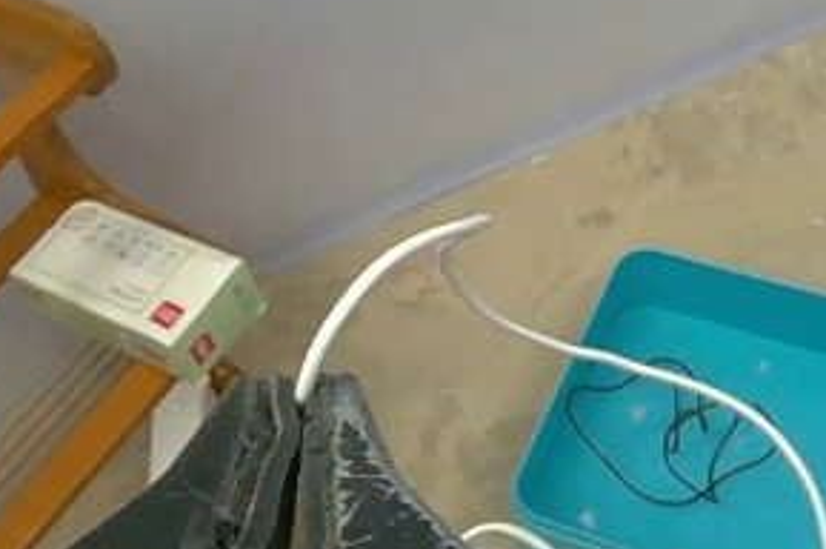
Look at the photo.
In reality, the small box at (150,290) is 61 millimetres wide.
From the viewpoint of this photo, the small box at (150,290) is 564 millimetres away.
